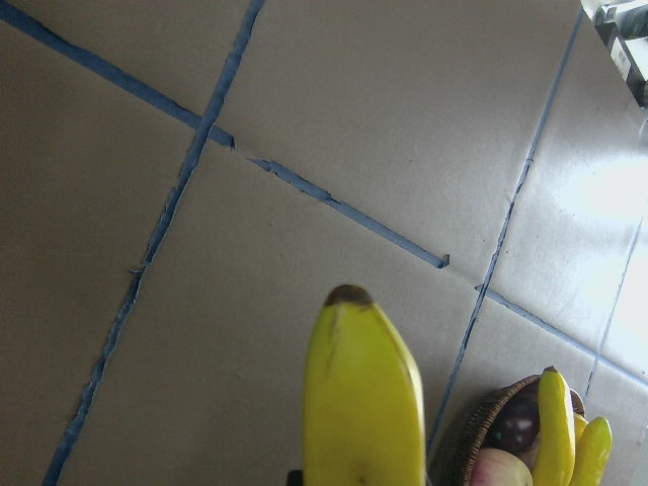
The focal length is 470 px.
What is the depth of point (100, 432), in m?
0.320
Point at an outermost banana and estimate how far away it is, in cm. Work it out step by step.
Pixel: (362, 390)
Edges: (305, 385), (420, 385)
Apparent size = 420 - 305 = 115 px
True size ≈ 3.5 cm
Depth = focal length · true size / apparent size = 470 · 3.5 / 115 = 14.3 cm
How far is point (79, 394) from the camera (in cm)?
30.8
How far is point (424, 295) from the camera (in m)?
0.509
